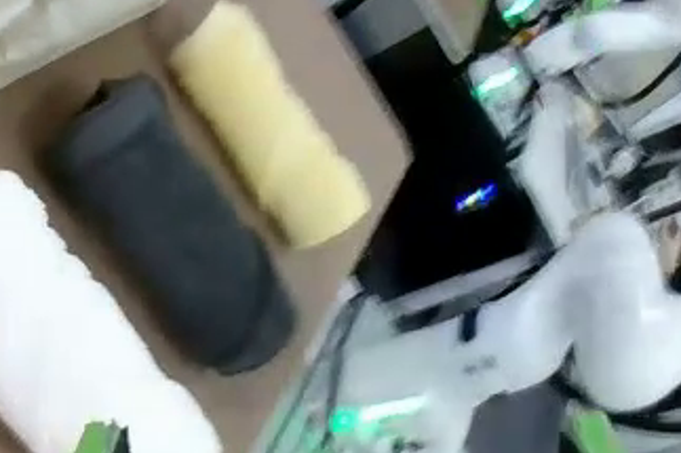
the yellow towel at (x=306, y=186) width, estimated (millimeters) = 75
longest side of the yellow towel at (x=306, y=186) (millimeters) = 209
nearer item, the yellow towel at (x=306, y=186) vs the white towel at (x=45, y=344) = white towel
